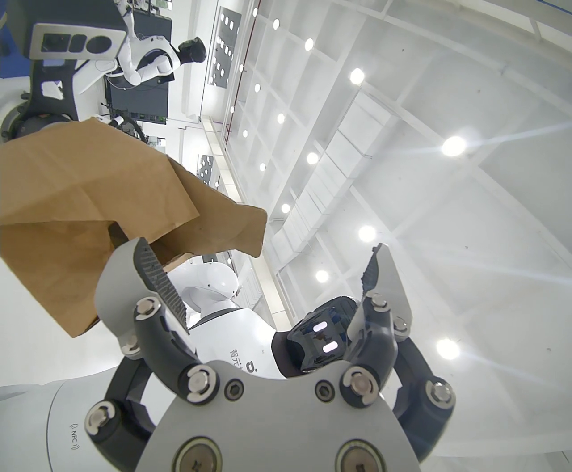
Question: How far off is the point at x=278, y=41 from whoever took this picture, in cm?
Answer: It's about 492.2 cm away.

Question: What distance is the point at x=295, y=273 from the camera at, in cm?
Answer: Estimated at 609.6 cm.

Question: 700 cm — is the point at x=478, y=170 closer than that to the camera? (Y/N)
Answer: Y

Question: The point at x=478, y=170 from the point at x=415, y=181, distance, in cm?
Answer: 86.3 cm or so.

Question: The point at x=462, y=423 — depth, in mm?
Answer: About 2769 mm from the camera.

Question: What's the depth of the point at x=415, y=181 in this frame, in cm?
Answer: 357.0 cm or so.

